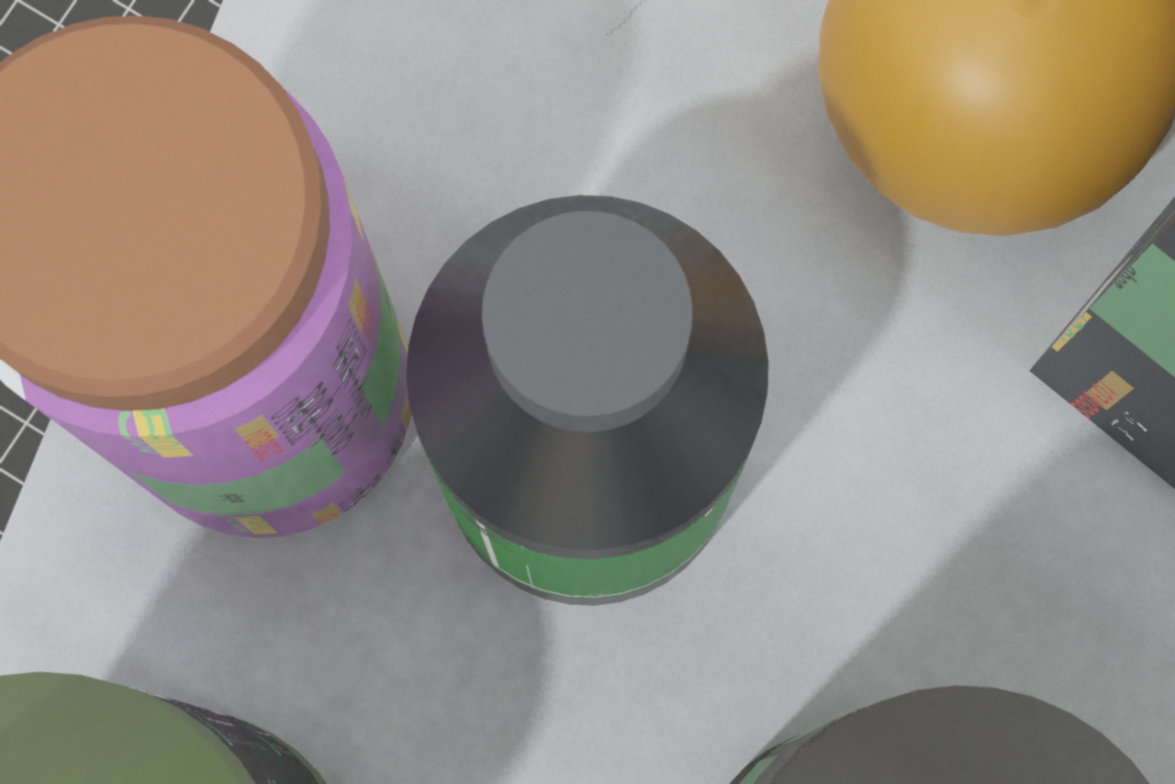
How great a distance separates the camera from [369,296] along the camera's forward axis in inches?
13.81

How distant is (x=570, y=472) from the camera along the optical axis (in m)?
0.332

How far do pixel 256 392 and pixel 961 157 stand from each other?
148 mm

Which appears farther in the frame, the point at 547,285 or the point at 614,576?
the point at 614,576

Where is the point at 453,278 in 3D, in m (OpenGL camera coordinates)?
(-0.021, 0.018, -0.348)

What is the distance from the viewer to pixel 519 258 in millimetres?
313

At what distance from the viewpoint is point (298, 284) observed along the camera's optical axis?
30.4cm

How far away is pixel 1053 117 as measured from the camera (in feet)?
1.290

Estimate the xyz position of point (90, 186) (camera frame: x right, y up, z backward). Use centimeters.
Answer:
(-6.9, 2.9, -30.4)

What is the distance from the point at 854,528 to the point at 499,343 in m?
0.147

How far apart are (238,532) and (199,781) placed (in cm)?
12.2

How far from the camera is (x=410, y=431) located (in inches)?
17.41

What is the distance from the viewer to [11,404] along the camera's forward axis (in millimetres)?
1212

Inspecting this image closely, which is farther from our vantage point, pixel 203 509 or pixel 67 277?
pixel 203 509

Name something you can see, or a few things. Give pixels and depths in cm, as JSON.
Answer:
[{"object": "bottle", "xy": [587, 394], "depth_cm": 30.9}]

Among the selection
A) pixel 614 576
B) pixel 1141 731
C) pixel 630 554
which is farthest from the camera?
pixel 1141 731

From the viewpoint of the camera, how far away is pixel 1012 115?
393 mm

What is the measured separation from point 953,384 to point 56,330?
20.6 cm
